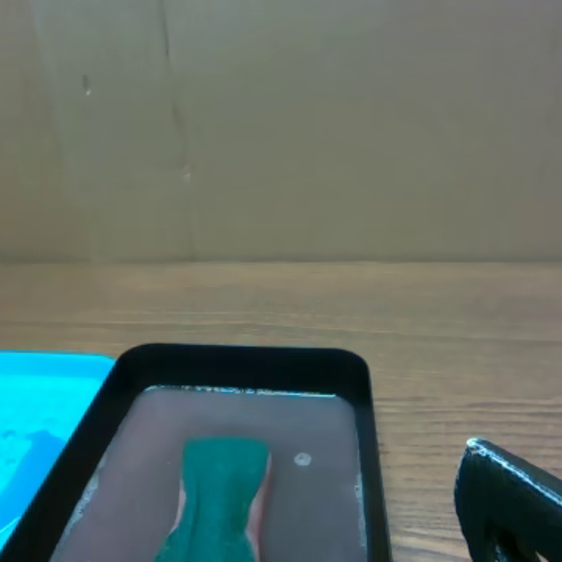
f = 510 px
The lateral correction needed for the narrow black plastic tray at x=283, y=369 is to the right.
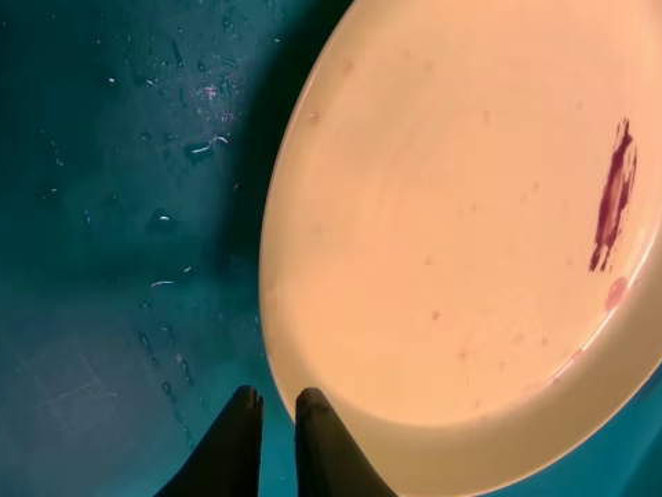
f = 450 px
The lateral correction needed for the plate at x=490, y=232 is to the right.
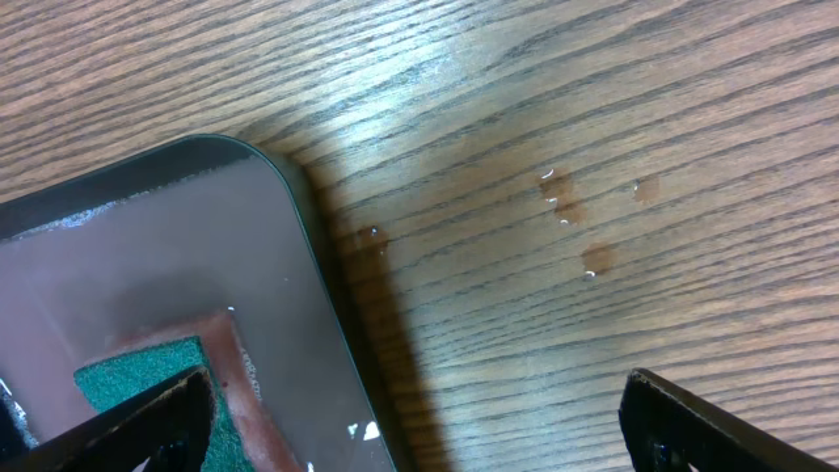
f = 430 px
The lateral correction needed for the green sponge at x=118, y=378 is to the left.
